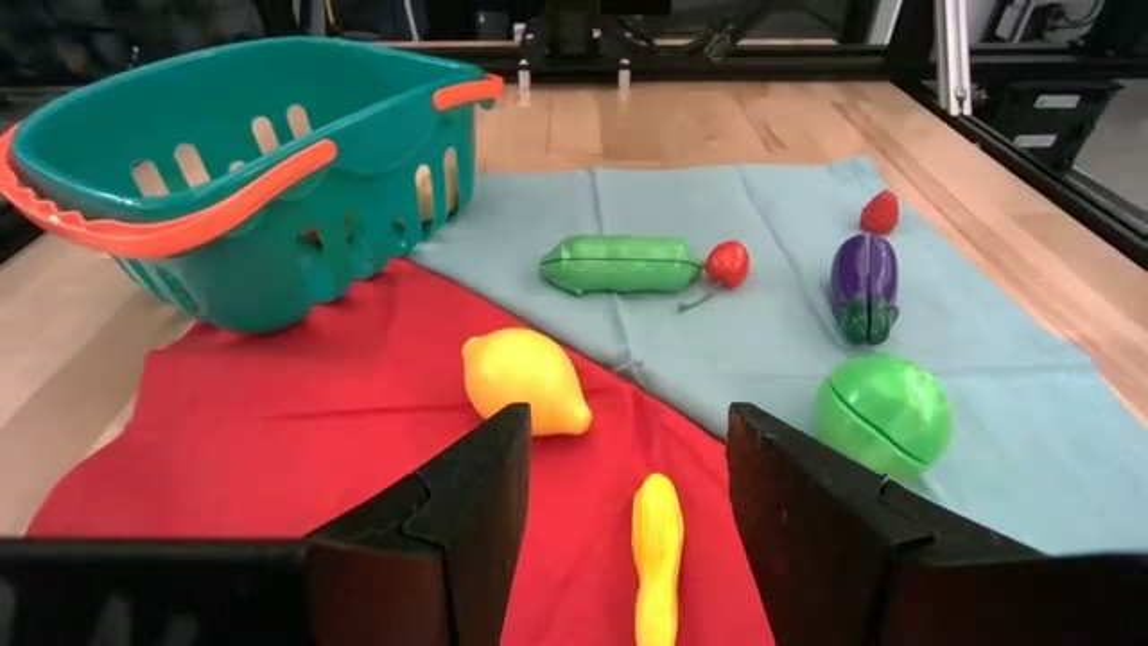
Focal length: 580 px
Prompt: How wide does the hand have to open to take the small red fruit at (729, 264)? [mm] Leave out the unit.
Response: 24

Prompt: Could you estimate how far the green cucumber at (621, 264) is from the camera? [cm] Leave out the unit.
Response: 31.2

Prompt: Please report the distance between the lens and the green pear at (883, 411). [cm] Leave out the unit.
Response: 20.9

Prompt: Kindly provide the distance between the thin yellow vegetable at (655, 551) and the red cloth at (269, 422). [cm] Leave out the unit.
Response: 17.2

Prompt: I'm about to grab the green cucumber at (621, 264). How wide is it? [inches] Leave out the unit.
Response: 1.2

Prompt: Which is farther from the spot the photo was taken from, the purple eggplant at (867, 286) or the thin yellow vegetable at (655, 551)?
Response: purple eggplant

